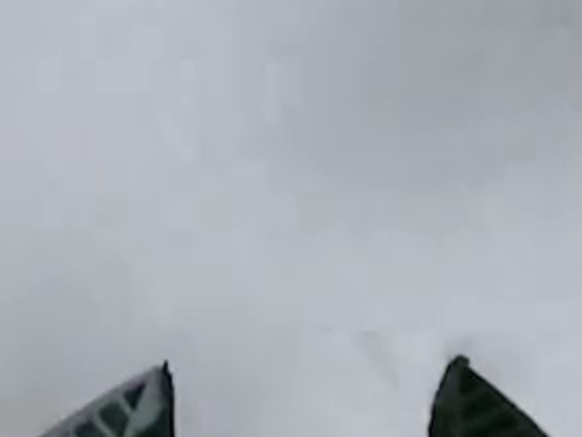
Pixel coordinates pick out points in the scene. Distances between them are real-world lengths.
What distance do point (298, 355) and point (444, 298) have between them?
0.042 meters

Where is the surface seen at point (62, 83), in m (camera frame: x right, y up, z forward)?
(-0.070, 0.041, 0.291)

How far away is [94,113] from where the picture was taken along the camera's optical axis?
0.935 feet

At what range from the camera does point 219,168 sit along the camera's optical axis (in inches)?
10.49

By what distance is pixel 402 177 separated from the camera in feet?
0.804

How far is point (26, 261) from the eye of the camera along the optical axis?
292 mm

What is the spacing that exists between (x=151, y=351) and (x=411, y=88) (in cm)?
10.2

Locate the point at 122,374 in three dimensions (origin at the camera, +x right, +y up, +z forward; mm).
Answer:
(-48, -45, 275)

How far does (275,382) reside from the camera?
0.255 metres

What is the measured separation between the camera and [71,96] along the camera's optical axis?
0.949 feet

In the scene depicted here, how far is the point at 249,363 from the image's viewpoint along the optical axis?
25.8 centimetres

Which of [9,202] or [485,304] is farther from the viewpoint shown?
[9,202]

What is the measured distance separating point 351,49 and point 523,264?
0.070 metres

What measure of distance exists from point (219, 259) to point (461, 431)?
0.156 m

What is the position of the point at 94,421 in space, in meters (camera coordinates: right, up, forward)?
(-0.024, -0.024, 0.114)

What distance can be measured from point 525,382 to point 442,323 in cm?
2.3

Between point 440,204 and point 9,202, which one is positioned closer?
point 440,204

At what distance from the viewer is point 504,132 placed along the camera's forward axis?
23.6 cm

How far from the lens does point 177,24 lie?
0.275 m

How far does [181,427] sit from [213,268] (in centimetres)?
4.5
